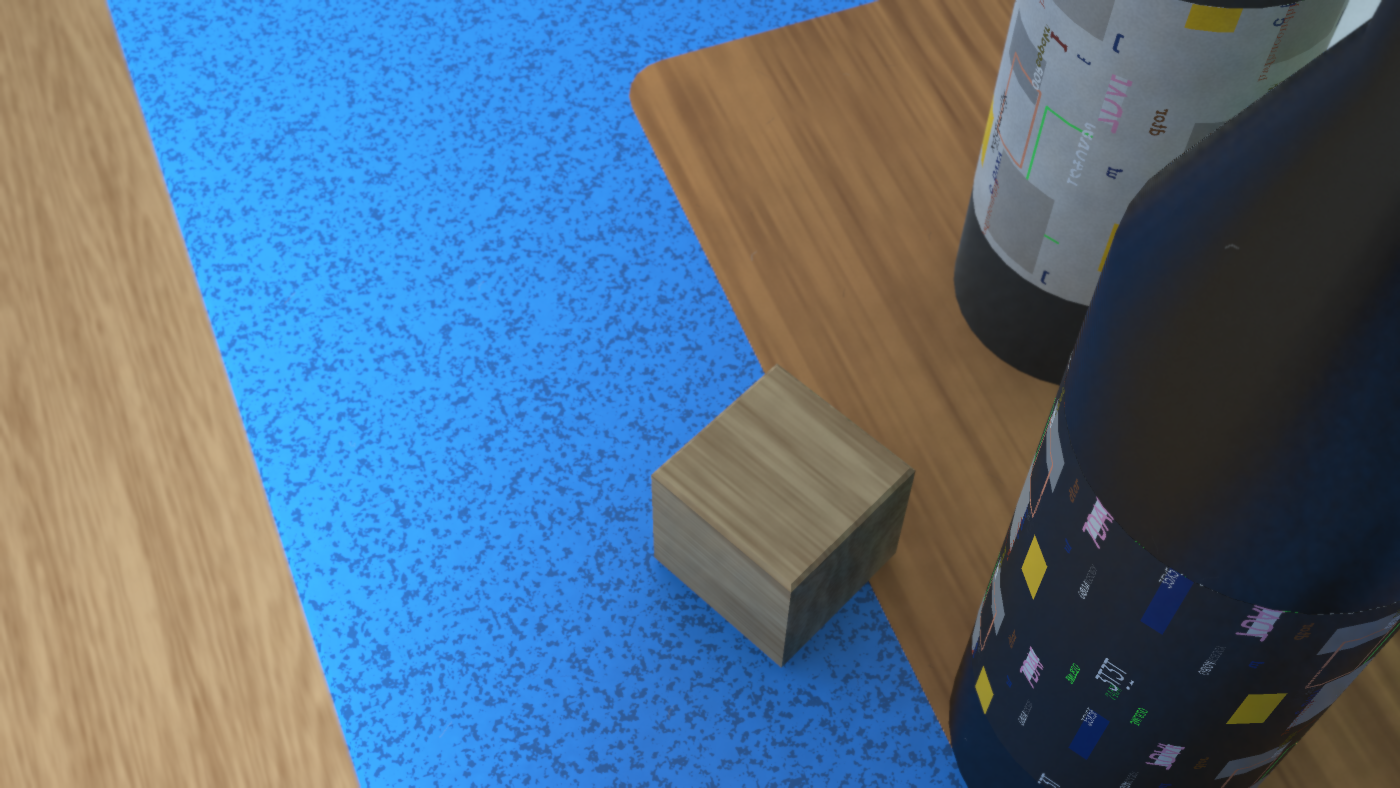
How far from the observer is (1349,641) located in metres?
0.273

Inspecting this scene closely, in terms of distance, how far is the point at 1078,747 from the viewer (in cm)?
33.3

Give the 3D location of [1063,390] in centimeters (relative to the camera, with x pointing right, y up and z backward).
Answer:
(6.6, 0.1, -28.7)

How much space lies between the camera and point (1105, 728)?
32.0 centimetres

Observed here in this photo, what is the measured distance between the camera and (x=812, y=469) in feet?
1.296

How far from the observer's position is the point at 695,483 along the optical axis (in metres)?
0.393

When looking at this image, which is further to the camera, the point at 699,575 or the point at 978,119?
the point at 978,119

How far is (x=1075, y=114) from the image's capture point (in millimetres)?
383

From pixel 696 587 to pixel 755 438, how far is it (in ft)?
0.163

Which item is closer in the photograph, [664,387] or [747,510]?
[747,510]

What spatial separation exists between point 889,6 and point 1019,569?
290 millimetres

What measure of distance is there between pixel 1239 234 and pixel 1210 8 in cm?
13.4

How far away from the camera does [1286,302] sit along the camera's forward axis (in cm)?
22.2

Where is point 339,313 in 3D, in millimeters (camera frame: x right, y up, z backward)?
(-110, 25, -480)

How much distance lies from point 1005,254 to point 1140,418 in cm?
19.5

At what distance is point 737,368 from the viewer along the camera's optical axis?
47.0 centimetres

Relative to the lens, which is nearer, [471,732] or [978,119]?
[471,732]
